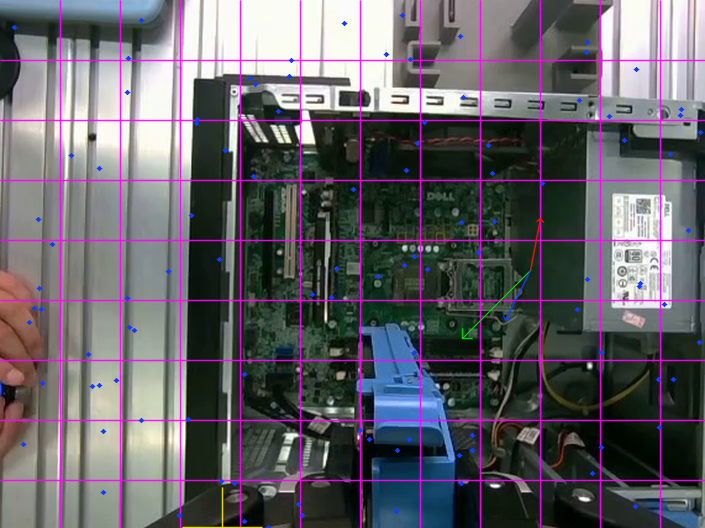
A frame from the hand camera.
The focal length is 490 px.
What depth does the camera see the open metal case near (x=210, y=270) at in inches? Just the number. 12.0
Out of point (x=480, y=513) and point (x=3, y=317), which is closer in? point (x=480, y=513)
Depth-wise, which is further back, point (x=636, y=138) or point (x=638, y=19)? point (x=638, y=19)
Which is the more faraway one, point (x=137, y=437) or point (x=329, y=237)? point (x=137, y=437)
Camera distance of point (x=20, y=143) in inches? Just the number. 18.8
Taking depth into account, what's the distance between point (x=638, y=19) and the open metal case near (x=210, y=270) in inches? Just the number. 19.4
